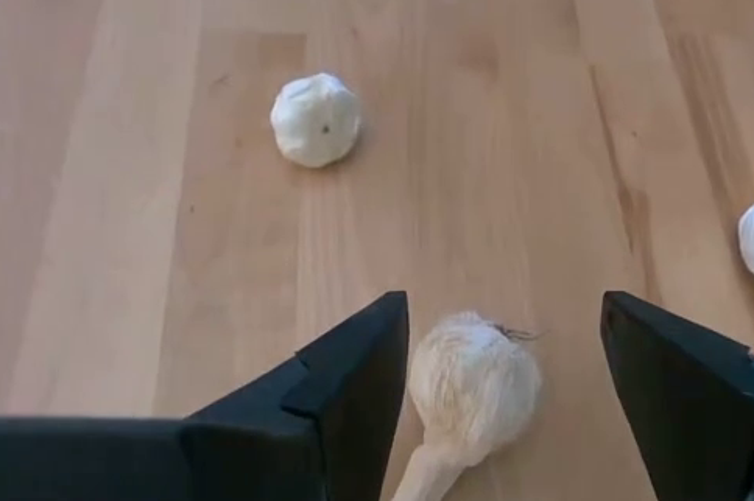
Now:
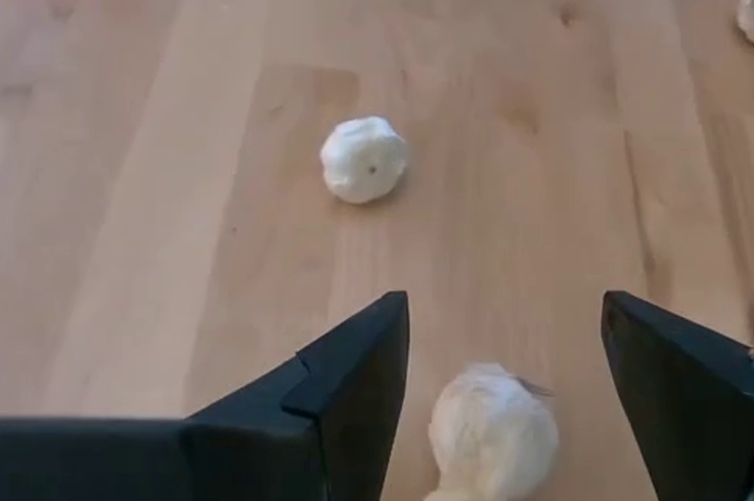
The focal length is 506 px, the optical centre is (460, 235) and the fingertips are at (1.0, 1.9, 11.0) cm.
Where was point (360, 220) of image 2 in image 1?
[321, 184]
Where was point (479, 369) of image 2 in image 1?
[453, 320]
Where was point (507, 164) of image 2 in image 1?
[468, 111]
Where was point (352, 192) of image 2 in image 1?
[308, 155]
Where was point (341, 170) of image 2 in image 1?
[293, 133]
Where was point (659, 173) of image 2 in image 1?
[629, 105]
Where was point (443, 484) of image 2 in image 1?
[427, 438]
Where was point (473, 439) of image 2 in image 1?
[451, 389]
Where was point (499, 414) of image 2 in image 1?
[475, 362]
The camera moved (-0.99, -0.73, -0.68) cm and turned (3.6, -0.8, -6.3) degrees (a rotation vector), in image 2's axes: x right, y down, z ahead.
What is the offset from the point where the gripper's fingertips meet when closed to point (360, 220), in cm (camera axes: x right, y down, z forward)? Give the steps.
Same point in image 1: (321, 184)
Lens distortion: small
Corrected for the turn = (321, 184) rotated by (-3.6, 0.8, 6.3) degrees = (334, 202)
Disparity in x = 334 - 360 = -26 px
Pixels from centre = 334 - 460 = -126 px
Depth = (focal length * move right - pixels from centre * move ahead) / disparity = (506 * (-0.99) - (-126) * (-0.68)) / (-26) = (-500.94 - 85.68) / (-26) = -586.62 / (-26) = 22.6 cm
Right of the camera = (x - centre x) * depth / focal length = (360 - 460) * 22.6 / 506 = -4.5 cm
Down from the camera = (y - centre y) * depth / focal length = (220 - 235) * 22.6 / 506 = -0.7 cm
From the fingertips = (right, down, depth) - fingertips = (-4.5, -0.7, 22.6) - (1.0, 1.9, 11.0) = (-5.5, -2.6, 11.6) cm
Between the fingers? no
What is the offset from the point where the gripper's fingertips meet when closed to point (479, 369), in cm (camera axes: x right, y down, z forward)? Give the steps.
Same point in image 1: (453, 320)
Lens distortion: small
Corrected for the turn = (453, 320) rotated by (-3.6, 0.8, 6.3) degrees = (449, 352)
Disparity in x = 449 - 479 = -30 px
Pixels from centre = 449 - 460 = -11 px
Depth = (focal length * move right - pixels from centre * move ahead) / disparity = (506 * (-0.99) - (-11) * (-0.68)) / (-30) = (-500.94 - 7.48) / (-30) = -508.42 / (-30) = 16.9 cm
Right of the camera = (x - centre x) * depth / focal length = (479 - 460) * 16.9 / 506 = 0.6 cm
Down from the camera = (y - centre y) * depth / focal length = (369 - 235) * 16.9 / 506 = 4.5 cm
From the fingertips = (right, down, depth) - fingertips = (0.6, 4.5, 16.9) - (1.0, 1.9, 11.0) = (-0.4, 2.6, 5.9) cm
Between the fingers? no
